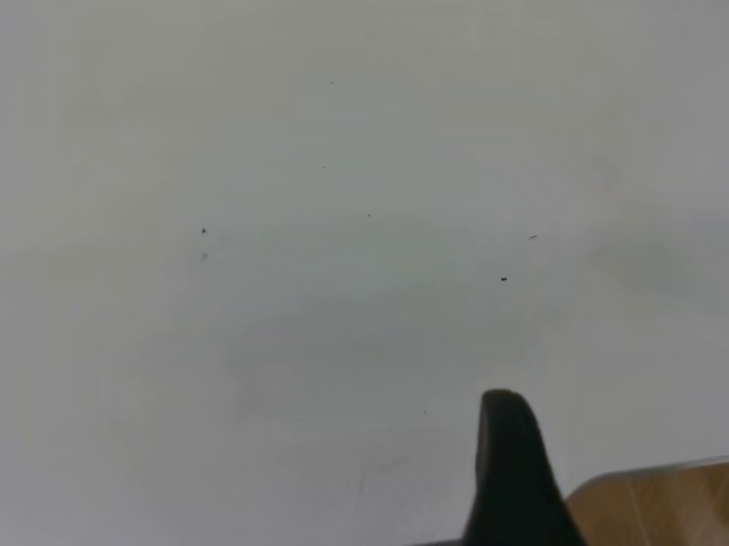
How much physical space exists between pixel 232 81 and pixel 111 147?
10.7 centimetres

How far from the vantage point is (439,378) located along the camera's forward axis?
17.56 inches

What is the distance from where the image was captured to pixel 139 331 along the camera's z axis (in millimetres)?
467

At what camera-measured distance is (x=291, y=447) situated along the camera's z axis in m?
0.430

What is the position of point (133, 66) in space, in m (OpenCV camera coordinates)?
(-0.192, -0.173, 0.566)

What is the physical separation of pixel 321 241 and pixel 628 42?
0.295m

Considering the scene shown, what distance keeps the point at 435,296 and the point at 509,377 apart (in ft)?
0.238

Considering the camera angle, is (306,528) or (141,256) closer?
(306,528)

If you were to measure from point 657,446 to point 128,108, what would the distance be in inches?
17.66

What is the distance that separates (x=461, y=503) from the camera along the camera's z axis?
90mm

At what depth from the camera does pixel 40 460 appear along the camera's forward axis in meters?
0.432

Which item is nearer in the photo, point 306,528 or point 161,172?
point 306,528

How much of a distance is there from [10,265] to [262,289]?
0.178 m

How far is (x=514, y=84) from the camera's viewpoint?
0.545 meters

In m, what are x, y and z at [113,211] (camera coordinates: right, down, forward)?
(-0.187, -0.051, 0.508)

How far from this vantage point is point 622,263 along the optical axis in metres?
0.477

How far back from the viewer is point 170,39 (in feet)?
1.895

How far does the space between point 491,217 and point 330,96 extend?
16.2cm

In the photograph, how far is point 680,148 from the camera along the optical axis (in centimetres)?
51.5

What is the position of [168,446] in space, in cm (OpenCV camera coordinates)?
(-12.6, 10.2, 43.3)
